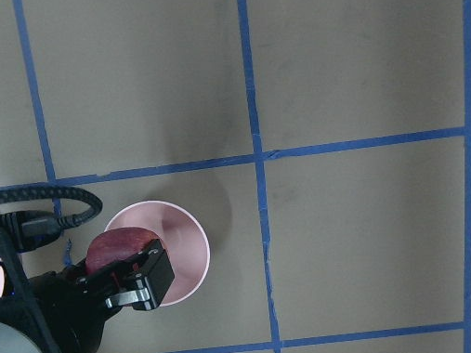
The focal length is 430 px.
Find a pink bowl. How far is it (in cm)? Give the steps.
Position in the image: (184, 238)
Opposite edges: (135, 203), (197, 288)
Span in pixels = √((197 - 135)² + (288 - 203)²) = 105 px
Actual span ≈ 11.8 cm
Distance from the camera = focal length · actual span / span in pixels = 430 · 11.8 / 105 = 48.3 cm
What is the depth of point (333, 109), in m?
0.481
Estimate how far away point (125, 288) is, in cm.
31.1
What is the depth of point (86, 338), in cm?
28.4
